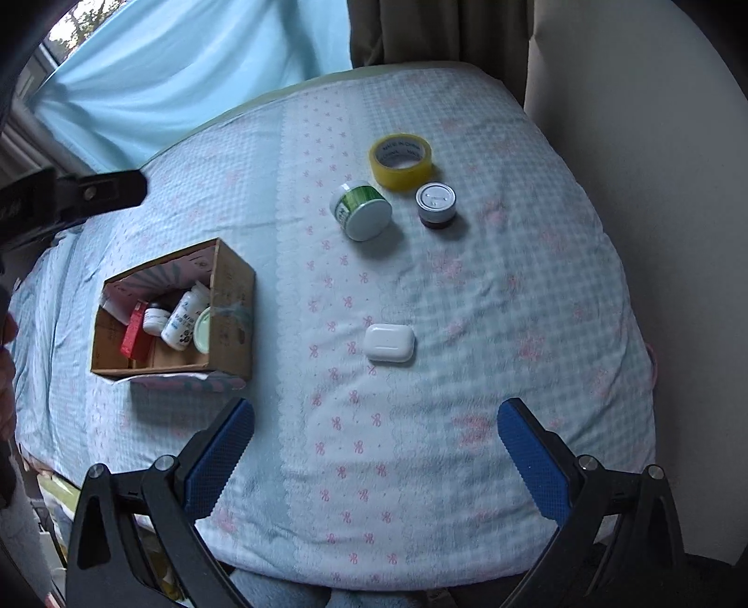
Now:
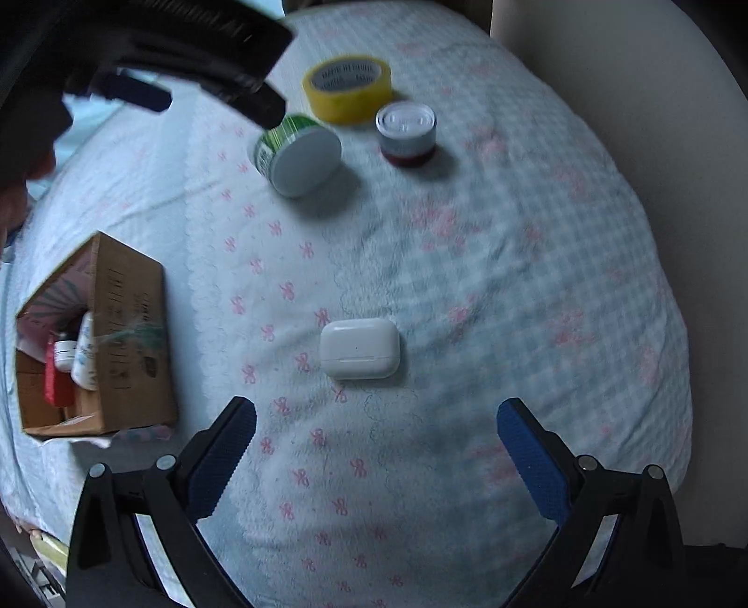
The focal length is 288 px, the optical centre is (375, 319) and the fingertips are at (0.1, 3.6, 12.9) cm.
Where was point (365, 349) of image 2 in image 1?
[392, 342]
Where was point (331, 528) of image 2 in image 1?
[348, 463]
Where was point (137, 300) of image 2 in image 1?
[239, 290]
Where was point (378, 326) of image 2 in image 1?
[403, 330]
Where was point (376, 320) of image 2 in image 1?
[402, 326]
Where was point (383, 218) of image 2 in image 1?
[414, 263]
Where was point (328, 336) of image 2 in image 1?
[370, 333]
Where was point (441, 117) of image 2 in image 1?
[464, 192]
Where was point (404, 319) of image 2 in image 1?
[419, 328]
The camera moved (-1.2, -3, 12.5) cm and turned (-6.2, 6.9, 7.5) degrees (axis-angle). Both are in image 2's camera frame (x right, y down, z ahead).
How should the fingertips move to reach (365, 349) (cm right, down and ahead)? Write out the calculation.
Same point in image 1: (392, 342)
Lens distortion: small
Corrected for the turn = (392, 342) rotated by (6.2, -6.9, -7.5) degrees = (358, 311)
Shift in y = 311 - 349 = -38 px
Pixels from centre = 311 - 319 = -8 px
Depth = (focal length * move down - pixels from centre * move ahead) / shift = (288 * (-3) - (-8) * 12.5) / (-38) = (-864 - (-100)) / (-38) = -764 / (-38) = 20.1 cm
Right of the camera = (x - centre x) * depth / focal length = (365 - 375) * 20.1 / 288 = -0.7 cm
Down from the camera = (y - centre y) * depth / focal length = (349 - 319) * 20.1 / 288 = 2.1 cm
From the fingertips = (right, down, depth) - fingertips = (-0.7, 2.1, 20.1) - (0.1, 3.6, 12.9) = (-0.8, -1.5, 7.2) cm
Is that point where the fingertips would close? no
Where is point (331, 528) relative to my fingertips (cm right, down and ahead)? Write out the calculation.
Same point in image 1: (348, 463)
Lens distortion: too large to triangulate
Estimated depth ≈ 18.1 cm
Right of the camera ≈ -3.5 cm
Down from the camera ≈ 16.5 cm
From the fingertips = (right, down, depth) - fingertips = (-3.5, 16.5, 18.1) - (0.1, 3.6, 12.9) = (-3.6, 12.9, 5.2) cm
Is that point where the fingertips would close? no
